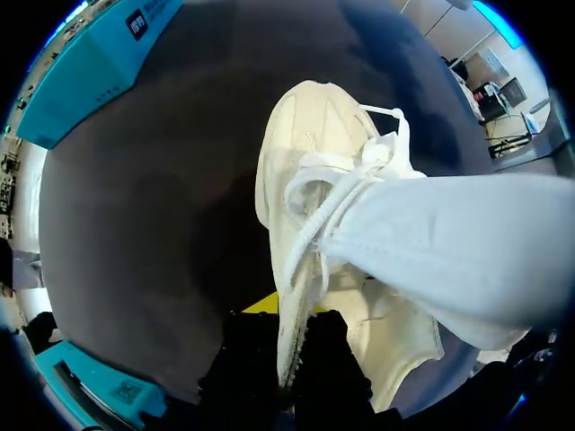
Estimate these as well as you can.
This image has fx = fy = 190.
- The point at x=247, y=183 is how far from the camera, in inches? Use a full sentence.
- From where the picture was taken, the point at x=247, y=183 is about 6.2 in away.
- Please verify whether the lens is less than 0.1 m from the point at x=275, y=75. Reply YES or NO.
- NO.
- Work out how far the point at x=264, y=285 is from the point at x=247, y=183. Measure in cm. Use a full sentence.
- distance from the point at x=264, y=285 to the point at x=247, y=183 is roughly 8.8 cm
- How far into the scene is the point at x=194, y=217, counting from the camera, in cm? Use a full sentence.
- The depth of the point at x=194, y=217 is 15.3 cm.
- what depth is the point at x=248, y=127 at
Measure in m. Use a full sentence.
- The depth of the point at x=248, y=127 is 0.161 m.
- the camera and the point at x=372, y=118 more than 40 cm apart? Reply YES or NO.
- NO.
